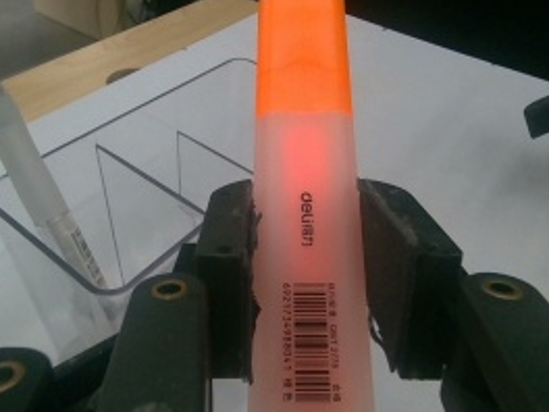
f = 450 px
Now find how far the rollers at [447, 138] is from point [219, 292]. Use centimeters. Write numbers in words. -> not in this picture
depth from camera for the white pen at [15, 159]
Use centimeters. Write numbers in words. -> thirteen centimetres
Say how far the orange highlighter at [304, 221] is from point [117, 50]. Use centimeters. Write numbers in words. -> forty-four centimetres
